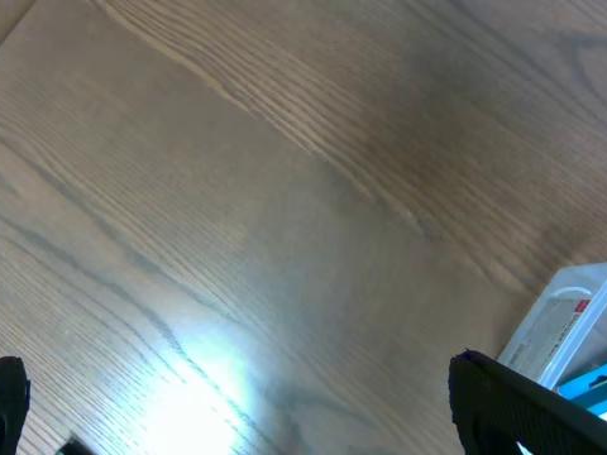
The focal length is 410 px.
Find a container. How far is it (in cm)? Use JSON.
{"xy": [586, 324], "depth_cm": 30.4}
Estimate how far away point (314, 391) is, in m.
0.409
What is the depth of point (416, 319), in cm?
40.8
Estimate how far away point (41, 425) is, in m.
0.429
